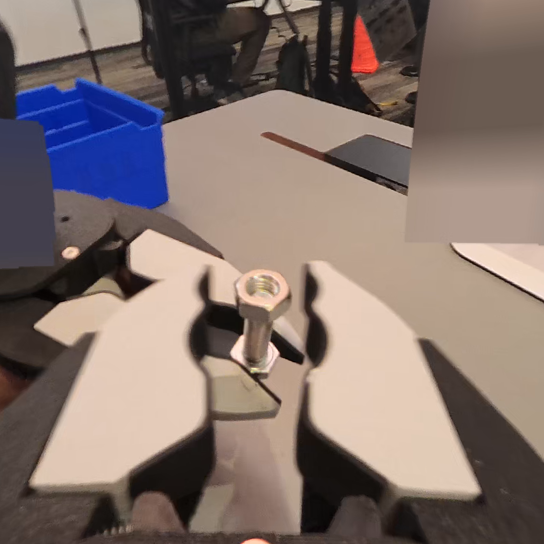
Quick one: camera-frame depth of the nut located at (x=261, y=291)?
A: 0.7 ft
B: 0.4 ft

B

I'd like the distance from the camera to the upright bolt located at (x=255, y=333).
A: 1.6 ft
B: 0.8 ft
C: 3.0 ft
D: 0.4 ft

D

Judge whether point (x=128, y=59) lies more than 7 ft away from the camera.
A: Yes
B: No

A

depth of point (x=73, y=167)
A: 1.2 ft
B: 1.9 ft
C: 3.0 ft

A

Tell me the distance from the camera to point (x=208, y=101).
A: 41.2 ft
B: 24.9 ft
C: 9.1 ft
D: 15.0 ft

C

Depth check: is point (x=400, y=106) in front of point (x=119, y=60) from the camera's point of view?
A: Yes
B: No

A

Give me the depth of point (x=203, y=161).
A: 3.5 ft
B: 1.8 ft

B

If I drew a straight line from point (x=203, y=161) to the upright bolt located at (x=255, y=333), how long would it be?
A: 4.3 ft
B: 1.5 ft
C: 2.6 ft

B

